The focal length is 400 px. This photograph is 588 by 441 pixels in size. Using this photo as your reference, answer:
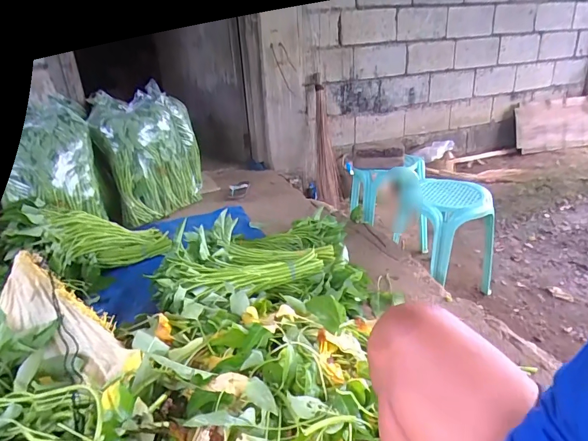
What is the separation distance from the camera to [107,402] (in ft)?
2.244

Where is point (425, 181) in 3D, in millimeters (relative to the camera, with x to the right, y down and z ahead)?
(567, -168, 1732)

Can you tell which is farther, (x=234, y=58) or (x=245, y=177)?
(x=245, y=177)

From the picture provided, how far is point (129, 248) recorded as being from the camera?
5.004ft

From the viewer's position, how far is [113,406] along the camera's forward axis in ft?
2.228

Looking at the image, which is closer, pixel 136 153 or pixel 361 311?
pixel 361 311

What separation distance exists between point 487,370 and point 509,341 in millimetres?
775

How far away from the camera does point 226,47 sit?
1.881 metres

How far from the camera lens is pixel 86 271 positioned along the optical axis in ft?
4.666

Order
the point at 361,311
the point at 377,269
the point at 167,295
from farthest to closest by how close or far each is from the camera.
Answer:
the point at 377,269 > the point at 361,311 > the point at 167,295

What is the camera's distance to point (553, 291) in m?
1.827

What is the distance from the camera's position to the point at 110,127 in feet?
5.376

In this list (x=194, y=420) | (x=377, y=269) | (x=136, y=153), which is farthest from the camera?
(x=136, y=153)

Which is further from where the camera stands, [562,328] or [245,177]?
[245,177]

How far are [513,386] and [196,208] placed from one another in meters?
1.773

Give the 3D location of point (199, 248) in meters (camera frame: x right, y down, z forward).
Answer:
(-0.290, 0.085, 1.236)

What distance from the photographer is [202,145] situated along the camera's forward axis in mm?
2469

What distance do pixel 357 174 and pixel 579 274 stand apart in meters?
1.227

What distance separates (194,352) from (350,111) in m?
2.108

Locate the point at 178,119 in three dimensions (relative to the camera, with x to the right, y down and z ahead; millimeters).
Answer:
(-534, -467, 1857)

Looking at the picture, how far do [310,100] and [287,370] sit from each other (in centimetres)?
175.3

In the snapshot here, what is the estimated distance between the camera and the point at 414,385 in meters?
0.473

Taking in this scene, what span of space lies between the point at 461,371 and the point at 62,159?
1513mm
